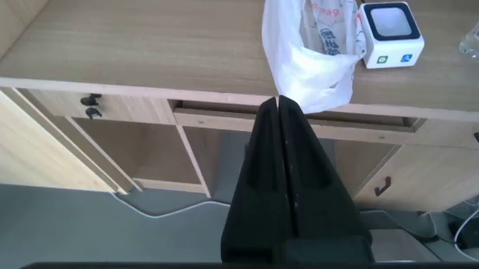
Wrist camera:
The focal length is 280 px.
Question: What's the white barcode scanner's width? Report lengths in inches.
Answer: About 3.9 inches

Question: Along the viewing direction, how far away is the white barcode scanner? Report lengths in inches.
Answer: About 20.7 inches

